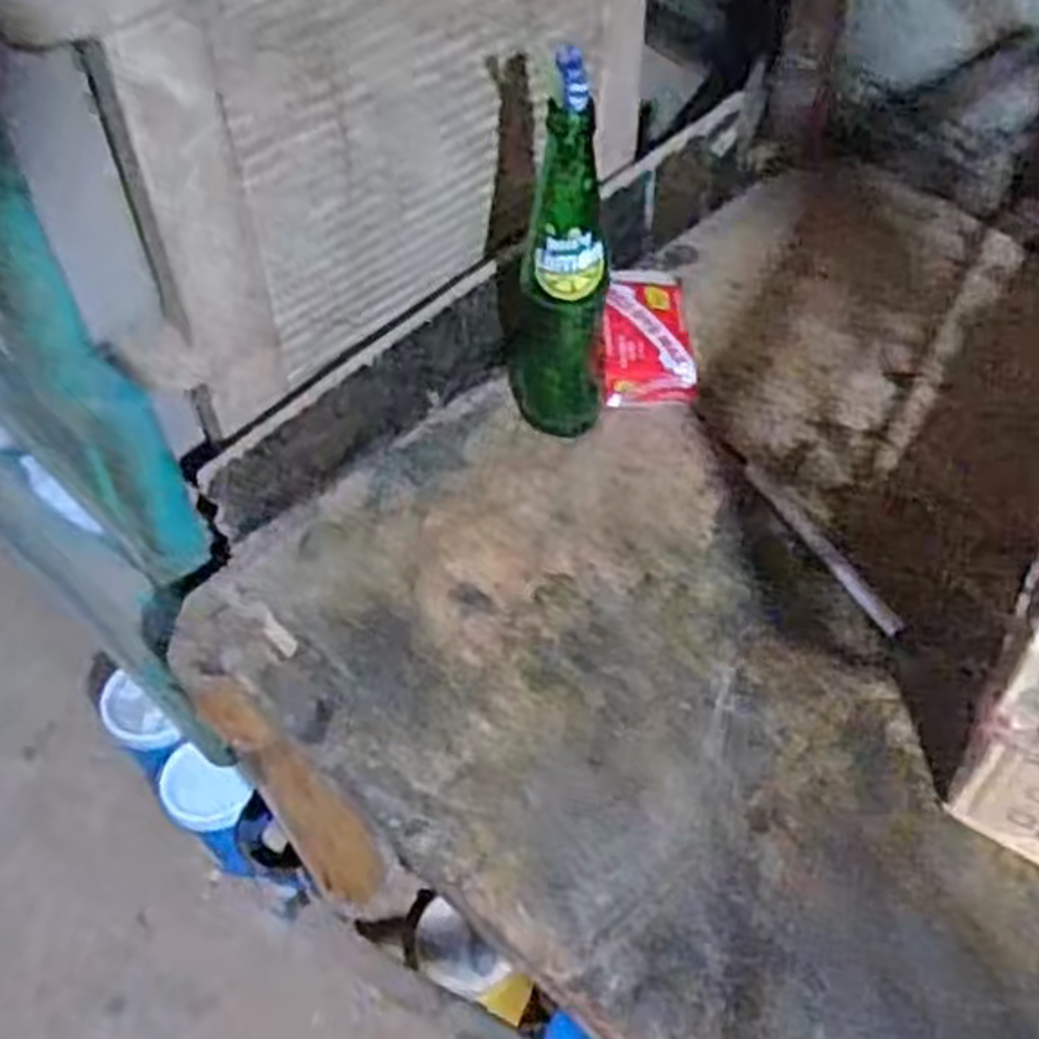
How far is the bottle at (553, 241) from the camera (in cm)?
71.0
